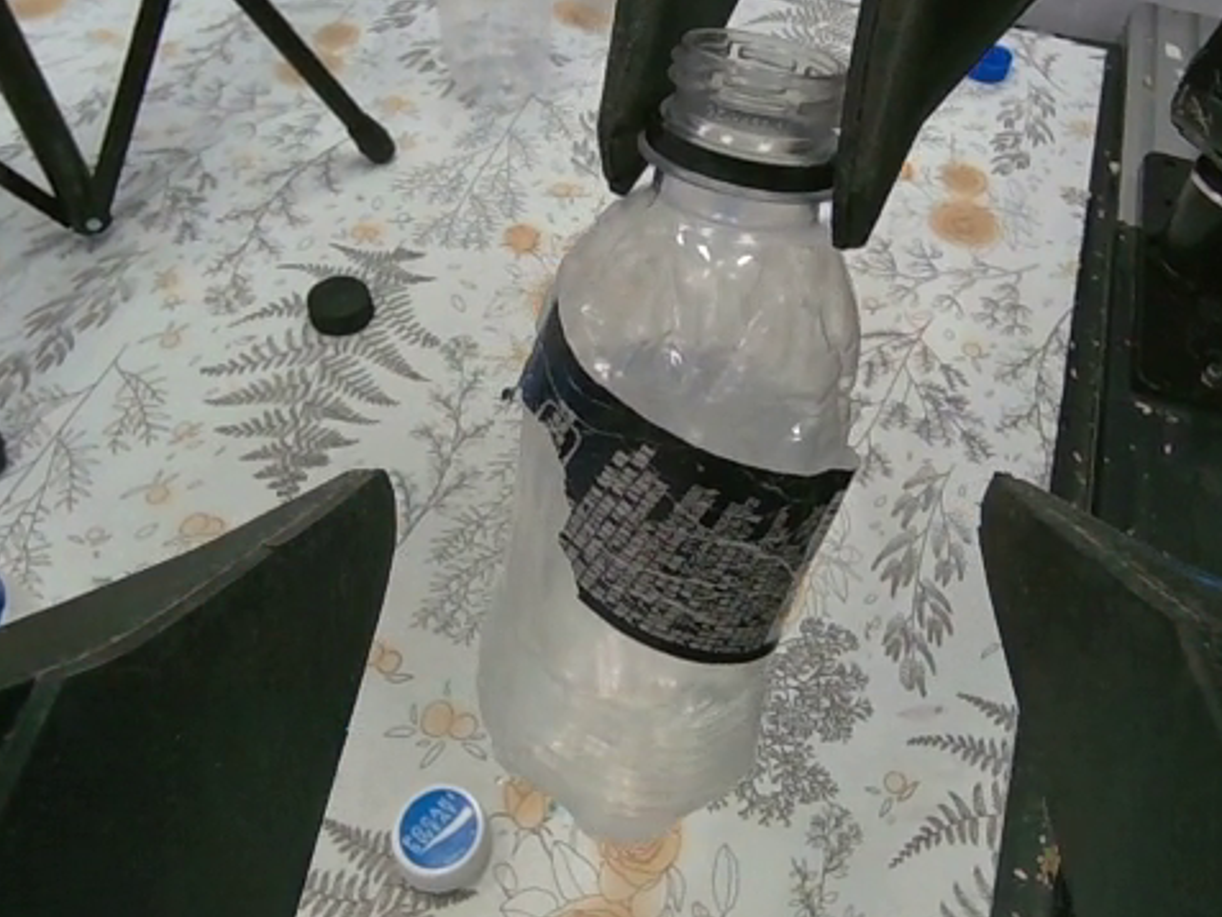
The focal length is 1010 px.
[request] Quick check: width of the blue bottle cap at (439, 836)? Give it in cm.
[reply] Best guess: 3.0 cm.
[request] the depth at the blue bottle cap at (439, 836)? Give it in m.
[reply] The depth is 0.312 m.
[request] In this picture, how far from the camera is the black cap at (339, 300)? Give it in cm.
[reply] Roughly 46.9 cm.
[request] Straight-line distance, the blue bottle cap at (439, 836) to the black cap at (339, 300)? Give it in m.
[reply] Best guess: 0.253 m.
